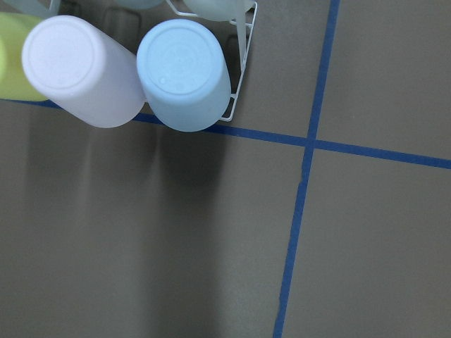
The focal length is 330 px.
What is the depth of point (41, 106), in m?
0.38
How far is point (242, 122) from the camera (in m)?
0.36
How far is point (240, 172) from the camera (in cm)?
36.7
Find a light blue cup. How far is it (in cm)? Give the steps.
Location: (182, 68)
Endpoints: (144, 88), (224, 62)
Span in pixels = √((224 - 144)² + (88 - 62)²) = 84 px
Actual span ≈ 5.5 cm
Distance = focal length × actual span / span in pixels = 330 × 5.5 / 84 = 21.6 cm
